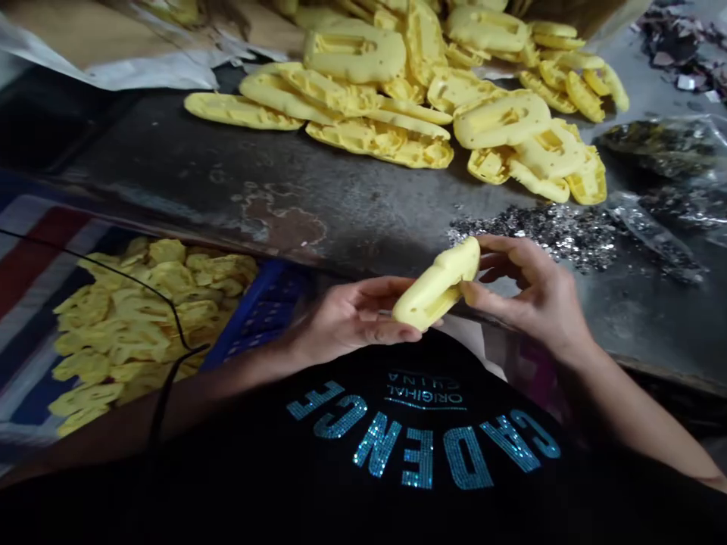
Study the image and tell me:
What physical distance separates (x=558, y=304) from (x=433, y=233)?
181mm

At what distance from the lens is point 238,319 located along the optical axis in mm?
554

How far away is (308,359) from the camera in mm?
198

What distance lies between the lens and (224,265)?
77.0 cm

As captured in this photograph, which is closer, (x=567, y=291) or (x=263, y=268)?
(x=567, y=291)

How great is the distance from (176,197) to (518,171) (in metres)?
0.406

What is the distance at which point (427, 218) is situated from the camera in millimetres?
305

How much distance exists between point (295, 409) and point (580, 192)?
47.9cm

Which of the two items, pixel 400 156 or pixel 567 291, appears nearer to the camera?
pixel 567 291

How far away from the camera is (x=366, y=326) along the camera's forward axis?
177 millimetres

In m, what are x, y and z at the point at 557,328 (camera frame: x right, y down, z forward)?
(0.147, 0.057, 0.163)

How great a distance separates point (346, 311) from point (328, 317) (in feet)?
0.048

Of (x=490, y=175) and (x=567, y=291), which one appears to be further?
(x=490, y=175)

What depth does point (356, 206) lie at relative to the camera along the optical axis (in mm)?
305

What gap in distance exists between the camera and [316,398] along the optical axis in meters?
0.183

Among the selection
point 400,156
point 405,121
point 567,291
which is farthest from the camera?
point 400,156

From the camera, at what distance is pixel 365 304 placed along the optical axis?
0.222 m

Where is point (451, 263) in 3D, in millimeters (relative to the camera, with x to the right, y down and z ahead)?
(66, -9, 176)

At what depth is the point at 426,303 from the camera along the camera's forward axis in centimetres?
17.0

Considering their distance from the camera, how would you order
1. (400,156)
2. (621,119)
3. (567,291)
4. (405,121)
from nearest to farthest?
(567,291) < (405,121) < (400,156) < (621,119)

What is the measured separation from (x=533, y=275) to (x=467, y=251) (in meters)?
0.056

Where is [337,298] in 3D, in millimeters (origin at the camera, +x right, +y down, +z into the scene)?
(-19, 27, 201)

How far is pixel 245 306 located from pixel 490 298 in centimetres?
50.5
